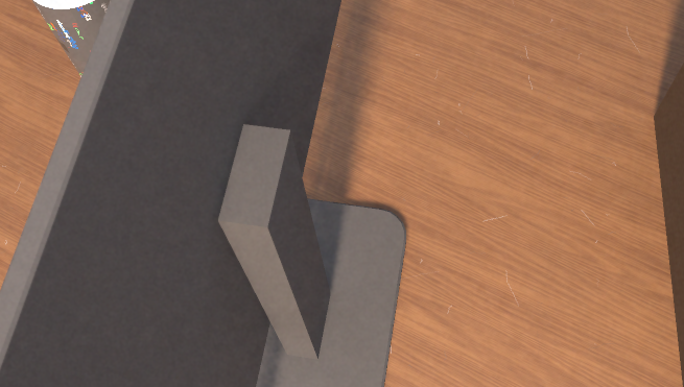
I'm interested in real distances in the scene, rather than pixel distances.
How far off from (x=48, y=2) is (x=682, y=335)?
1.824 feet

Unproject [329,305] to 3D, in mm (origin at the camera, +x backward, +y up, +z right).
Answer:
(-650, -91, -10)

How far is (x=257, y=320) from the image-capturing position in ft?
1.697

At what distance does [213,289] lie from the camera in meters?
0.406

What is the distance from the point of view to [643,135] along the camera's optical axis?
2.326ft

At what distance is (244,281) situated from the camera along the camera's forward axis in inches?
18.47

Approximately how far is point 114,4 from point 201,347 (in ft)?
0.635

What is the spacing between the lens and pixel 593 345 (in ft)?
2.074

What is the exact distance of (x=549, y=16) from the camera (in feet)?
2.529

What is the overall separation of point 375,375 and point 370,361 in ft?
0.037

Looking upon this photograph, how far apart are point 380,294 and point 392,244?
0.045m

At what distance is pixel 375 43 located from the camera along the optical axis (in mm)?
770

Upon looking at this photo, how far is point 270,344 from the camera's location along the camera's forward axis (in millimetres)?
640

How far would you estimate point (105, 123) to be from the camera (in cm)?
25.6

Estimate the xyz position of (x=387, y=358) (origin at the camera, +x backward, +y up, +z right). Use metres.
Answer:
(-0.630, -0.130, 0.036)

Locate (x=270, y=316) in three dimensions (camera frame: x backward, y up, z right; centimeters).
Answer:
(-53.8, -8.3, -4.8)
